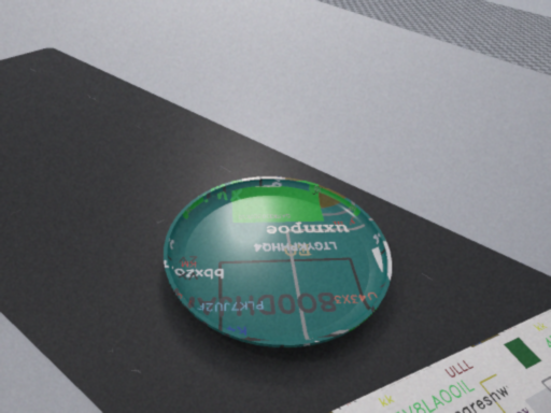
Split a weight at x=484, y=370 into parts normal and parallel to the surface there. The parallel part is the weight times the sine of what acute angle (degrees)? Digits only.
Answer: 0
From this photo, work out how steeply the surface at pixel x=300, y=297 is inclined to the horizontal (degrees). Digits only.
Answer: 0
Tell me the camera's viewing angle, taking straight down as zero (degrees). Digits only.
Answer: 50
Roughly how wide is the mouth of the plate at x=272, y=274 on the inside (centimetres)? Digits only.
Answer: 13
